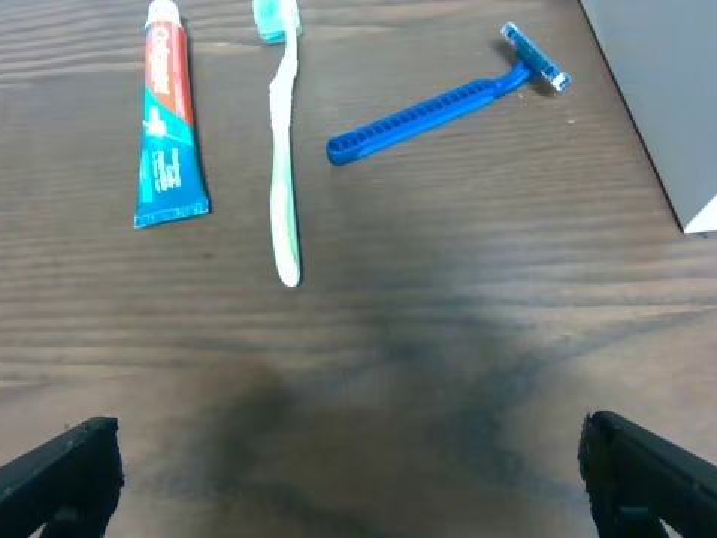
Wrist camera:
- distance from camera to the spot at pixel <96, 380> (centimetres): 18.8
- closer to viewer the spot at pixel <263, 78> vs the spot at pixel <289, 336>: spot at pixel <289, 336>
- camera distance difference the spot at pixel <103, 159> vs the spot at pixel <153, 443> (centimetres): 6.7
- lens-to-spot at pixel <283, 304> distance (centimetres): 19.7
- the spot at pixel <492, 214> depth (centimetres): 20.8
